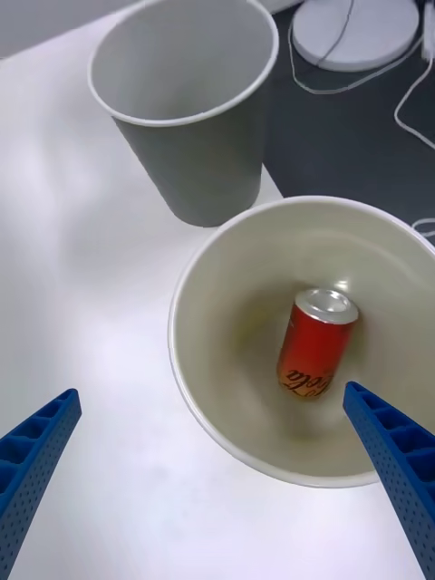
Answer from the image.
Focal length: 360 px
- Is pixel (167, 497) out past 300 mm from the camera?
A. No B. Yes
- B
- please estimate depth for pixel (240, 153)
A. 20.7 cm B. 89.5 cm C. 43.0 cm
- C
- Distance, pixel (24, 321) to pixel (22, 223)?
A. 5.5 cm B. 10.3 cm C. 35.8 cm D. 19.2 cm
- D
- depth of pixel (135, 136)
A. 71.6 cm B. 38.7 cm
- B
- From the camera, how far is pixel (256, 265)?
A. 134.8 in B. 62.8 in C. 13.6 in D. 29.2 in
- C
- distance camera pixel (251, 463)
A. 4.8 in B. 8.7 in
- B
